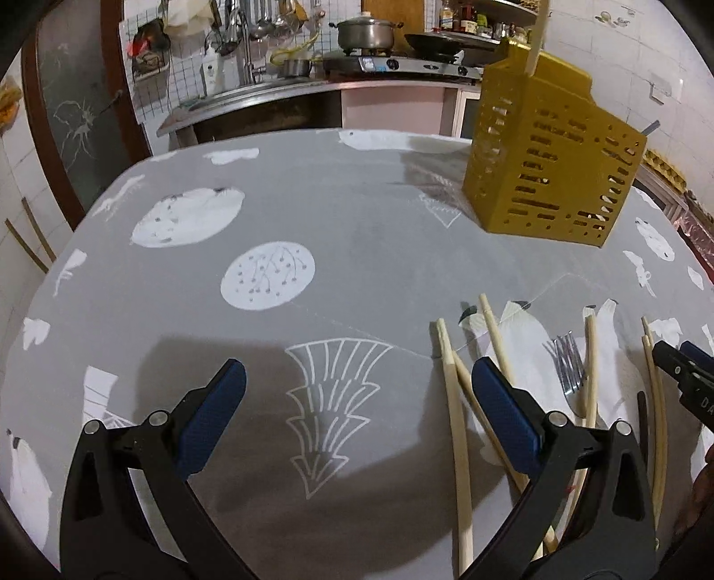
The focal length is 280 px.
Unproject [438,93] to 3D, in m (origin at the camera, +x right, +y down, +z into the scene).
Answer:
(0.360, -0.840, 0.964)

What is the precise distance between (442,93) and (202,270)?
4.142ft

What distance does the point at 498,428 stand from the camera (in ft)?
0.260

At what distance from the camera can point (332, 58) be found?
88.2 cm

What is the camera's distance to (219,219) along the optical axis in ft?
0.666

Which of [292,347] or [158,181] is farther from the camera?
[158,181]

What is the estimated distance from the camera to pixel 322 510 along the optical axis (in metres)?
0.081

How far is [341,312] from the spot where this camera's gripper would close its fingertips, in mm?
26

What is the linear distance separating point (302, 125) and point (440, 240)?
903 mm

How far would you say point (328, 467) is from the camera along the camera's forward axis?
0.094 metres

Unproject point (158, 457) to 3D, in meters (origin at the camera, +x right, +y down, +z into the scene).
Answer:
(-0.051, 0.044, 0.046)

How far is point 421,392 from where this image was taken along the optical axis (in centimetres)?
11.7

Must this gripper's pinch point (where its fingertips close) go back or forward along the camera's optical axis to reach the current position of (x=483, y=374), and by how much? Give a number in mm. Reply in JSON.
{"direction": "back", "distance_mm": 34}

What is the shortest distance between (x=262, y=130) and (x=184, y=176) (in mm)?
681

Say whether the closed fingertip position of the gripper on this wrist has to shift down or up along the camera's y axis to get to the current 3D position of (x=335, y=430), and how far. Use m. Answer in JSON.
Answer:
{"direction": "down", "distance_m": 0.027}

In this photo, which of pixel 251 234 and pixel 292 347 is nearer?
pixel 292 347

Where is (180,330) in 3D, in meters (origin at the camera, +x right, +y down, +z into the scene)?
(-0.102, 0.027, 0.135)

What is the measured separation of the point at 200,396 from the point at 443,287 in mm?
138

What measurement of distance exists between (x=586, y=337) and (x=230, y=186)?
1.054 ft

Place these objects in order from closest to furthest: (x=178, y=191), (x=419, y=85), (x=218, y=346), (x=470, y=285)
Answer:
(x=218, y=346), (x=470, y=285), (x=178, y=191), (x=419, y=85)

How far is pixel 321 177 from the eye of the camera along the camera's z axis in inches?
9.55

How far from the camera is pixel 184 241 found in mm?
186

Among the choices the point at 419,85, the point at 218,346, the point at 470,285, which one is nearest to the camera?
the point at 218,346

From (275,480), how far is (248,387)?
0.150ft

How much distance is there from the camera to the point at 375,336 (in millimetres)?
137

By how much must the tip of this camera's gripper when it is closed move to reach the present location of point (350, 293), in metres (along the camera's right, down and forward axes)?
(-0.004, -0.030, 0.025)

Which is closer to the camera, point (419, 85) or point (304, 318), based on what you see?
point (304, 318)
